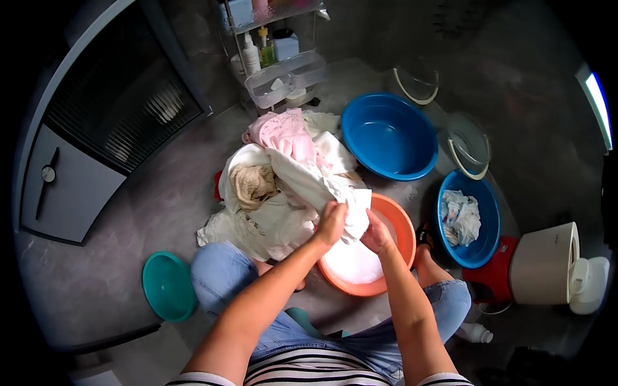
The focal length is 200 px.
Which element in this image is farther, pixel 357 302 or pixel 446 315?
pixel 357 302

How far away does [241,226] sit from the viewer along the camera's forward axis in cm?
70.1

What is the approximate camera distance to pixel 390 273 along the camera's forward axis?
0.413 meters

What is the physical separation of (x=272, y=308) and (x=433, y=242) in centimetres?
72.2

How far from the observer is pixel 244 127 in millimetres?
918

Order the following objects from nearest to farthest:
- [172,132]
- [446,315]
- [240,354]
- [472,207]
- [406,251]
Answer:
[240,354] → [446,315] → [172,132] → [406,251] → [472,207]

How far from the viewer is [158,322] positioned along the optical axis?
2.034 ft

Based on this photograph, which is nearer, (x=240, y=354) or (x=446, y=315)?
(x=240, y=354)

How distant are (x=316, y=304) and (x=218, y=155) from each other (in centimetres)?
83.6

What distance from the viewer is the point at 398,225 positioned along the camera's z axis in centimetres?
72.9

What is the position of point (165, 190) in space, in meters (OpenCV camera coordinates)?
(-0.800, -0.051, 0.836)

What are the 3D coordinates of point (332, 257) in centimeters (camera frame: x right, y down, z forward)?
(7.1, 24.3, 82.0)

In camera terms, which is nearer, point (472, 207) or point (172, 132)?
point (172, 132)

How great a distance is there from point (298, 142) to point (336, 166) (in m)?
0.172

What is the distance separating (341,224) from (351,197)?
2.53 inches

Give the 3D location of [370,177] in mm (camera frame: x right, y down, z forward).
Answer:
(252, -102, 884)

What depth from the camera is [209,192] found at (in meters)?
0.835

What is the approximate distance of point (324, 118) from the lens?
3.062 feet

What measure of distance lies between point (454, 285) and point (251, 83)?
88.9cm

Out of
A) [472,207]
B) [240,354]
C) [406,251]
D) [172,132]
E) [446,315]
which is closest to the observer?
[240,354]

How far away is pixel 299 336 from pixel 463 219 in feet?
2.729

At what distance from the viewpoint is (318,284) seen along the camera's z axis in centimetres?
75.5

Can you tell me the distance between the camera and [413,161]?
905 millimetres
